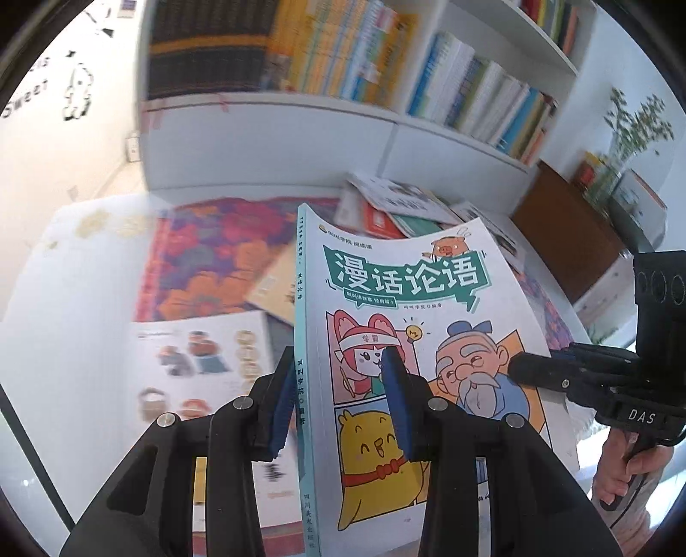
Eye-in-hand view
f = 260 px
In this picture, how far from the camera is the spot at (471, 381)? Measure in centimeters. Close to 14.3 cm.
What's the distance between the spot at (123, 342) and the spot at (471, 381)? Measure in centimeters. Roughly 34.8 cm in a straight line.
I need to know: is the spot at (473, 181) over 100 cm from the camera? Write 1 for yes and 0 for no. 0
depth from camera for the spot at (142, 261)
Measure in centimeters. The depth is 30.6 cm.
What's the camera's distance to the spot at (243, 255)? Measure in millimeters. Somewhere near 344 mm.
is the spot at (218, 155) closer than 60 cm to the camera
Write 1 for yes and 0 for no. 1
